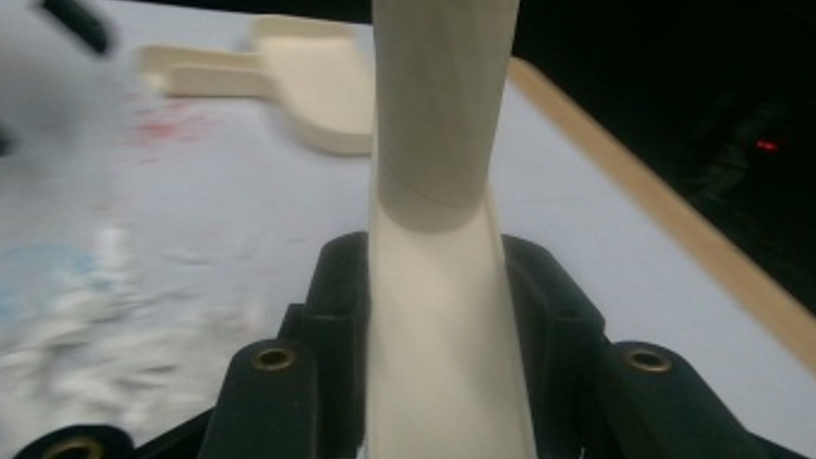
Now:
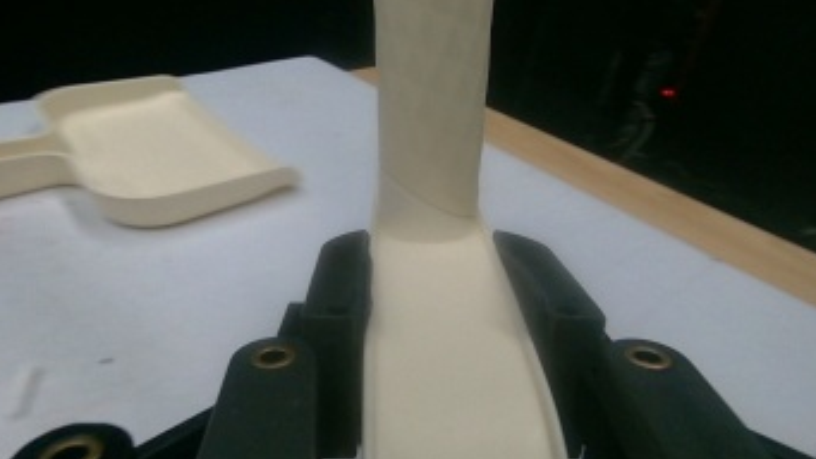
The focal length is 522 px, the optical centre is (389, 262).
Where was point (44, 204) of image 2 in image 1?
[248, 110]
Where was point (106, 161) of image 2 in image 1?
[292, 87]
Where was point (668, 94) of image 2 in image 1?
[766, 147]
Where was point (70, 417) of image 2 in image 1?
[275, 268]
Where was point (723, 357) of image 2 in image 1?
[718, 374]
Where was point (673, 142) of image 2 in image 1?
[754, 196]
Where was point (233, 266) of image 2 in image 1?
hidden
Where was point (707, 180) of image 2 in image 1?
[773, 243]
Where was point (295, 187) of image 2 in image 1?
hidden
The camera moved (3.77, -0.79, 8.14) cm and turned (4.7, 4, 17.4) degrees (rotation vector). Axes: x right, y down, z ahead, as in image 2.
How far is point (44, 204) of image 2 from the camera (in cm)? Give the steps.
Same point in image 1: (248, 110)
Lens distortion: small
Corrected for the turn = (248, 110) rotated by (-4.7, -4, -17.4) degrees = (178, 206)
Parallax in x = 178 - 44 = 134 px
Pixels from centre = 178 - 389 = -211 px
Depth = (focal length * move right - pixels from centre * move ahead) / parallax = (522 * 3.77 - (-211) * 8.14) / 134 = (1967.94 - (-1717.54)) / 134 = 3685.48 / 134 = 27.5 cm
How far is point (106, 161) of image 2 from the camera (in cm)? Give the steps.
Same point in image 1: (292, 87)
Lens distortion: small
Corrected for the turn = (292, 87) rotated by (-4.7, -4, -17.4) degrees = (215, 172)
Parallax in x = 215 - 106 = 109 px
Pixels from centre = 215 - 389 = -174 px
Depth = (focal length * move right - pixels from centre * move ahead) / parallax = (522 * 3.77 - (-174) * 8.14) / 109 = (1967.94 - (-1416.36)) / 109 = 3384.3 / 109 = 31.0 cm
